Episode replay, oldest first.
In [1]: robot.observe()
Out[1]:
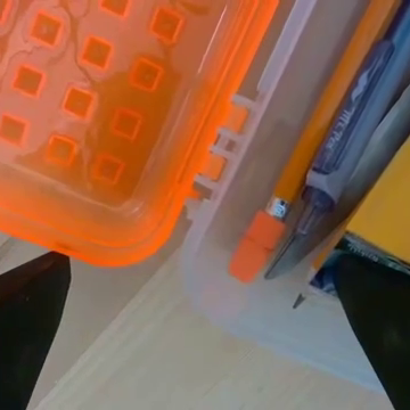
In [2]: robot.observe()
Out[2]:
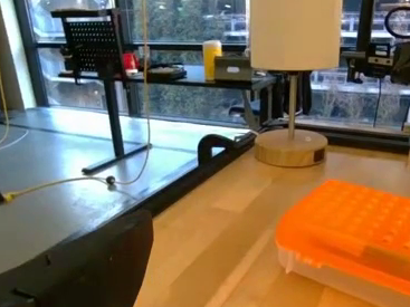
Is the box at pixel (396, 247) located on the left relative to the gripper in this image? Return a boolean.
false
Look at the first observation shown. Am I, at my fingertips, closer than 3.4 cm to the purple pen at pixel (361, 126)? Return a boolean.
false
